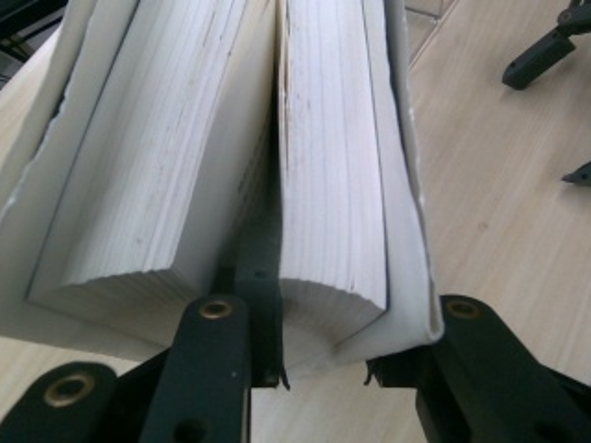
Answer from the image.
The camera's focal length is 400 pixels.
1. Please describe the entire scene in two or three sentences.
A thick book with a white cover stands partly open, with its pages separated into two sections, on a light wood-toned surface. Black gripper fingers with brass-coloured fittings reach in from the bottom of the view, one of them extending into the gap between the pages. Other dark objects are partly visible at the upper left and along the right edge.
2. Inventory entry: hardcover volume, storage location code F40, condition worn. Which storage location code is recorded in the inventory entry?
The recorded storage location code is F40.
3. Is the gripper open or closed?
The gripper is open.
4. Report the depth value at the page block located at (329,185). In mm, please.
78
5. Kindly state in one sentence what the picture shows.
The picture shows black gripper fingers positioned at a thick, partly open white book on a light wood-toned surface.
